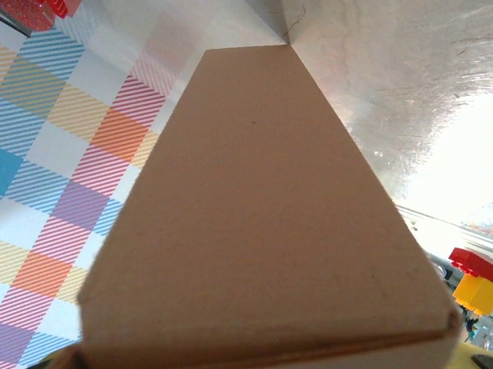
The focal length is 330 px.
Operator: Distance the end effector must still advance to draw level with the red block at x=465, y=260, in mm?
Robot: 261 mm.
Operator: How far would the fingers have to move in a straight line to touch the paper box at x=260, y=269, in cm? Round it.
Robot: 5 cm.
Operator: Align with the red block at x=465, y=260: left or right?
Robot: Right.
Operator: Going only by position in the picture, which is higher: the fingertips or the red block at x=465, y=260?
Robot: The red block at x=465, y=260.
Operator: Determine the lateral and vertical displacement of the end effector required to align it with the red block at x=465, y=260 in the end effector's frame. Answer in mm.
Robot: Right: 251 mm, down: 173 mm.
